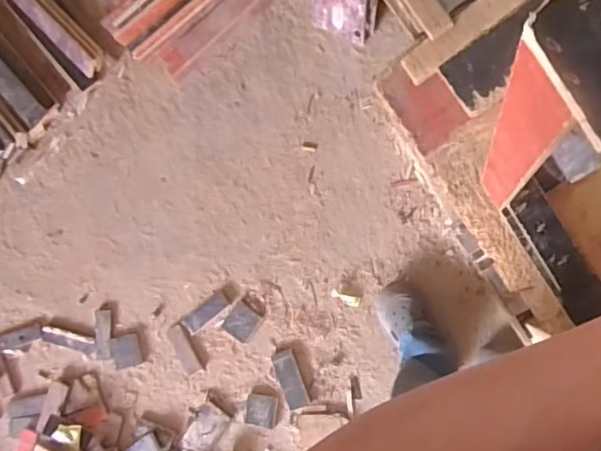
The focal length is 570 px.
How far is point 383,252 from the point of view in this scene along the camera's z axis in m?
1.47

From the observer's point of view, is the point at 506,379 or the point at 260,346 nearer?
the point at 506,379

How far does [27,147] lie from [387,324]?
1134mm

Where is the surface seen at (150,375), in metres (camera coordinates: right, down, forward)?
(-0.425, 0.427, 1.604)

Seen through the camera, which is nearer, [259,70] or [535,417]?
[535,417]

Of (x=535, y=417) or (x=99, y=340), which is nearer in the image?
(x=535, y=417)

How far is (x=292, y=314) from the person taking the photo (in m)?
1.53

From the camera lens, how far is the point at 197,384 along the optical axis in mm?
1562

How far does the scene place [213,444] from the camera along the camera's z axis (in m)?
1.54

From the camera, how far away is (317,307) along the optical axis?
1511 millimetres

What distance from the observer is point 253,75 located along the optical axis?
1.59 metres

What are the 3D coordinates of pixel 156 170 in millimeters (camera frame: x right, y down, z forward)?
(-404, -151, 1647)

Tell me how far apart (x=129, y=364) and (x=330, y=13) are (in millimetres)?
1097

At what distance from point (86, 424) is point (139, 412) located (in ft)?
0.48

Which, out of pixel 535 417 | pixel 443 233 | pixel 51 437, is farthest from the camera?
pixel 51 437

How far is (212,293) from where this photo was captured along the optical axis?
1572 millimetres

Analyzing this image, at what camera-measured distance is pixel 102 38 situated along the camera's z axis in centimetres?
167.6

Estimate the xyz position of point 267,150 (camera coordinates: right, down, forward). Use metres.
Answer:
(-0.087, -0.202, 1.579)

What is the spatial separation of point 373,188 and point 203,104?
529 mm

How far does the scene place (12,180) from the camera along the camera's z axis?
66.72 inches

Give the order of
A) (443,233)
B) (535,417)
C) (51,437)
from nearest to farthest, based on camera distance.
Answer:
(535,417) < (443,233) < (51,437)

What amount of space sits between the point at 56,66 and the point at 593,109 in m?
1.69
